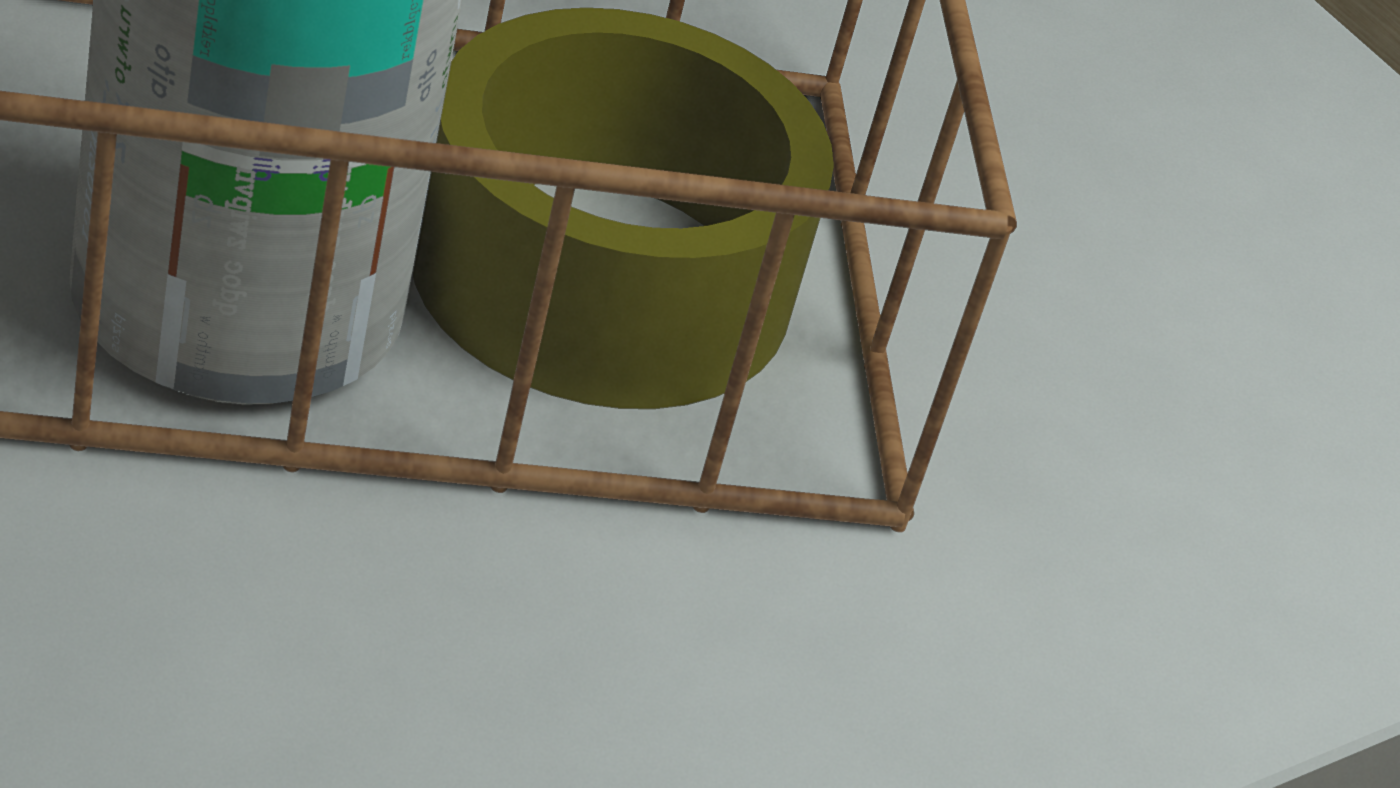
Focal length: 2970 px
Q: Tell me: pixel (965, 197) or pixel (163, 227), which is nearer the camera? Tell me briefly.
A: Pixel (163, 227), it seems.
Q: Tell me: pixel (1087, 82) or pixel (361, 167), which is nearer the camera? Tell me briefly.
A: Pixel (361, 167), it seems.
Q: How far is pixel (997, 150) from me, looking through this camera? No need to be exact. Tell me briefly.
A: Approximately 66 centimeters.
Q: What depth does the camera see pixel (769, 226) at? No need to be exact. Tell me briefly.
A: It's 70 centimeters away.
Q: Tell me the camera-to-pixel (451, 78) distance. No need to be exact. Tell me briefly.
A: Close to 72 centimeters.
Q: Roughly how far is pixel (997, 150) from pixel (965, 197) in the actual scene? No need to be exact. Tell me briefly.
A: Somewhere around 15 centimeters.
